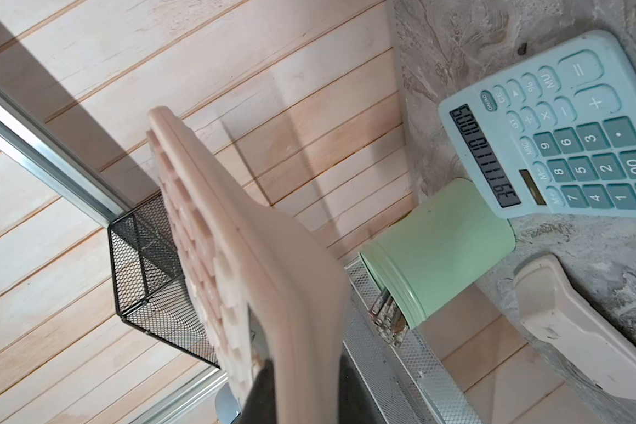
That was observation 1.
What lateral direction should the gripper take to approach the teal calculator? right
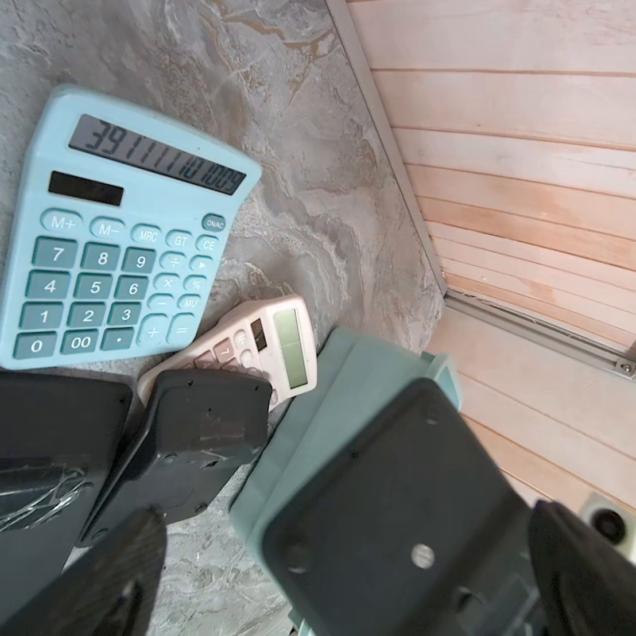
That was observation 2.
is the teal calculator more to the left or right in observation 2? left
